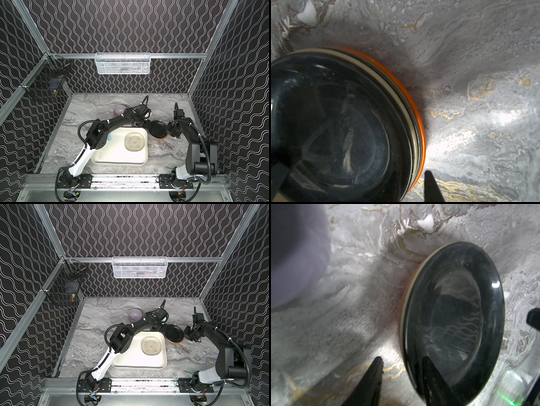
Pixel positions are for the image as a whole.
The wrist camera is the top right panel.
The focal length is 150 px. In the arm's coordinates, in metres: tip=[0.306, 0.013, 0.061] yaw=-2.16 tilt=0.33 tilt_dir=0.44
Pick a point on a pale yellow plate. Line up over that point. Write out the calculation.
Pale yellow plate: at (414, 139)
Going straight down, the gripper lands at: (419, 154)
Gap right in the image ≈ -0.004 m
Gap up in the image ≈ 0.011 m
Image right, in the arm's axes = (cos(yaw), sin(yaw)) = (cos(-2.16), sin(-2.16)) = (-0.556, -0.831)
Image up, in the arm's axes = (-sin(yaw), cos(yaw)) = (0.831, -0.556)
Move = gap right × image right + gap up × image up = -0.004 × (-0.556, -0.831) + 0.011 × (0.831, -0.556) = (0.011, -0.003) m
Target = tip + move = (0.306, 0.013) + (0.011, -0.003) = (0.317, 0.010) m
Length of the move = √(0.011² + (-0.003)²) = 0.011 m
Lined up to begin with (within 0.02 m)? 0.011 < 0.02, so yes
